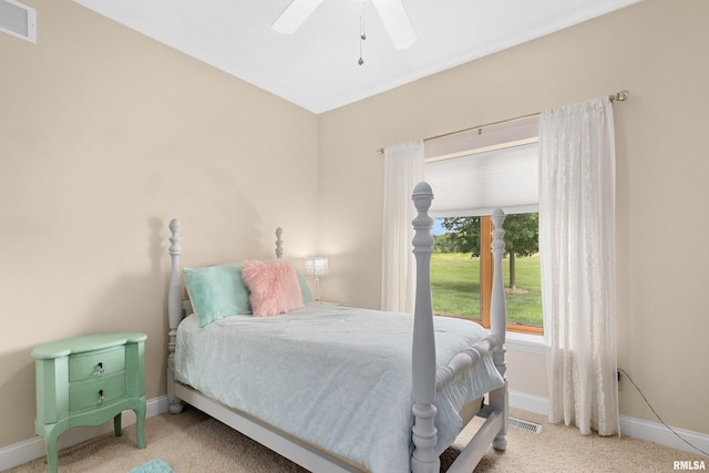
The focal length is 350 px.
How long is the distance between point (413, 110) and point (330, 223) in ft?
4.82

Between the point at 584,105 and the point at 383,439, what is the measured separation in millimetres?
2440

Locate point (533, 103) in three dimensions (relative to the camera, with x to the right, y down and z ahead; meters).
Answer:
(1.35, -1.01, 2.66)

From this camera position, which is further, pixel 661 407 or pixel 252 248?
pixel 252 248

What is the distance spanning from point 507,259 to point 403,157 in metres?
1.30

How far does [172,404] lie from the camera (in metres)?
2.59

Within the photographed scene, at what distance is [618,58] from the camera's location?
2.34 metres

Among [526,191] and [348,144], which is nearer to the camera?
[526,191]

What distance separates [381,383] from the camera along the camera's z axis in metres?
1.45

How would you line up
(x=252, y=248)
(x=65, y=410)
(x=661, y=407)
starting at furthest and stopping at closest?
1. (x=252, y=248)
2. (x=661, y=407)
3. (x=65, y=410)

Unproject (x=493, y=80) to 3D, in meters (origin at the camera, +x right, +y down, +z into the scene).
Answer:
(1.13, -1.27, 2.85)

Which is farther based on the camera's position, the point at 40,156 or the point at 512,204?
the point at 512,204

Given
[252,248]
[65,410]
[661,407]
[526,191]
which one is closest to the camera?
[65,410]

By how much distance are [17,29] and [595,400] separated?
425 cm

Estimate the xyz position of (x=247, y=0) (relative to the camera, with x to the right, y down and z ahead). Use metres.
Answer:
(-0.69, -1.52, 2.27)

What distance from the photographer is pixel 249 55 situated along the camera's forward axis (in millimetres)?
2932

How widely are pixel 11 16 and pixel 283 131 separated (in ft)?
6.75

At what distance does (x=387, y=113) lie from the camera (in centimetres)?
351

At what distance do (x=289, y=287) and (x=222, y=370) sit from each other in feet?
2.82

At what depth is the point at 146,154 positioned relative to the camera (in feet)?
8.53

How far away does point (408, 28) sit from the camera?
2039 mm

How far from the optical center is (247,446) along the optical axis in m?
2.16

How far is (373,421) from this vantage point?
1.43 metres
